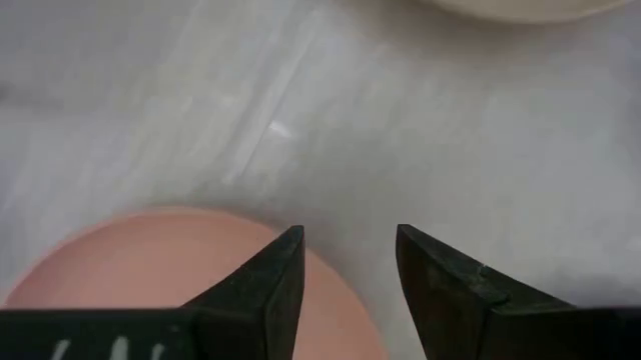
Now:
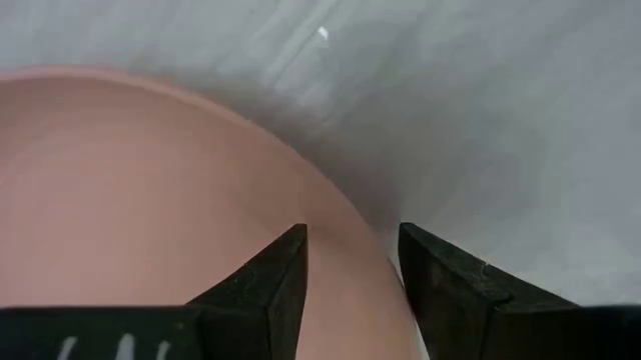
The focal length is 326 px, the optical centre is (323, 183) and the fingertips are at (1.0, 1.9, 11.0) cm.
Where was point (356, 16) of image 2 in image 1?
[300, 109]
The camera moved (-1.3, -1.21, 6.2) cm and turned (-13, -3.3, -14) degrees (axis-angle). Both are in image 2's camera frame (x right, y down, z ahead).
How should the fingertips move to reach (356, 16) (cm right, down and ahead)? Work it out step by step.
Match in image 1: (300, 109)
Lens distortion: small
Without the rotation = (300, 109) rotated by (13, 3.3, 14) degrees = (347, 25)
Shift in x = 347 - 356 = -9 px, too small to triangulate
Depth ≈ 11.2 cm
Right of the camera = (x - centre x) · depth / focal length = (356 - 323) · 11.2 / 326 = 1.1 cm
Down from the camera = (y - centre y) · depth / focal length = (16 - 183) · 11.2 / 326 = -5.7 cm
From the fingertips = (right, down, depth) - fingertips = (1.1, -5.7, 11.2) - (1.0, 1.9, 11.0) = (0.1, -7.6, 0.2) cm
If I closed now, would that point be between the fingertips? no
